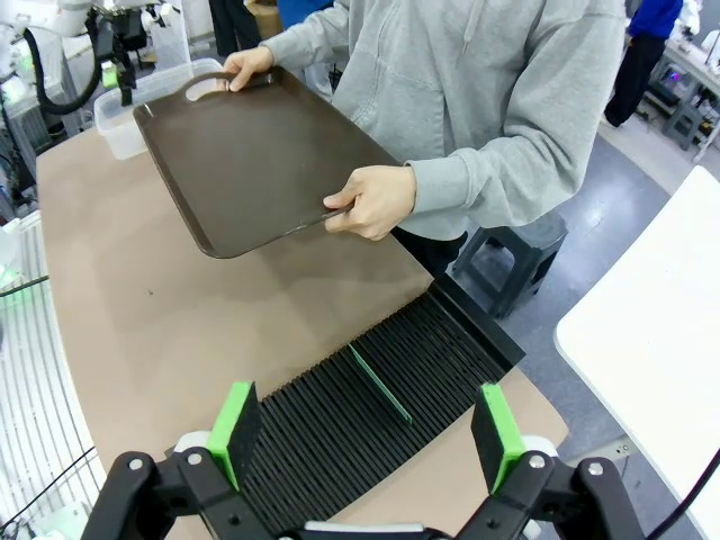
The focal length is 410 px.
Tell me the distance from the viewpoint to the rack located at (325, 416). Answer: Somewhere near 19.8 in.
Find the depth of the tray located at (246, 158). Answer: 21.7 in, roughly.
i need the depth for the spot at pixel (123, 377) Answer: 20.5 in, roughly.
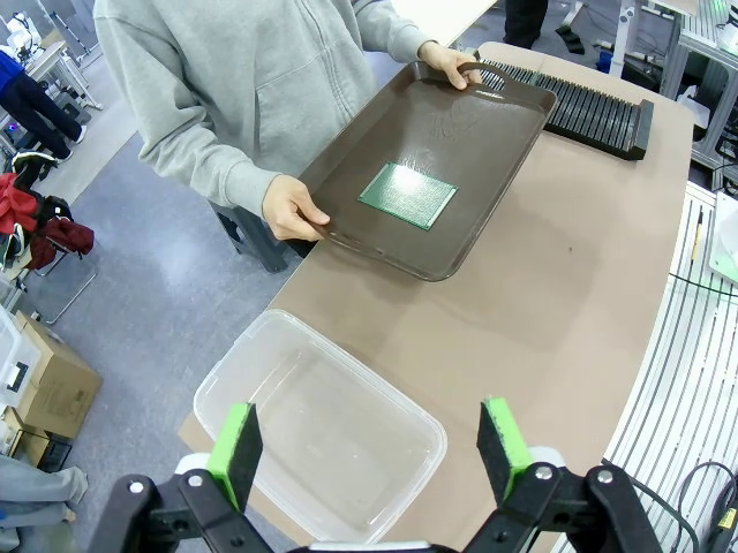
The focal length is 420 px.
Tell me the distance from the viewpoint to the long black rack located at (575, 107). Answer: Somewhere near 30.5 in.
Find the depth of the spot at pixel (482, 30). Answer: 97.7 in, roughly.
i need the depth for the spot at pixel (49, 224) Answer: 69.8 in, roughly.
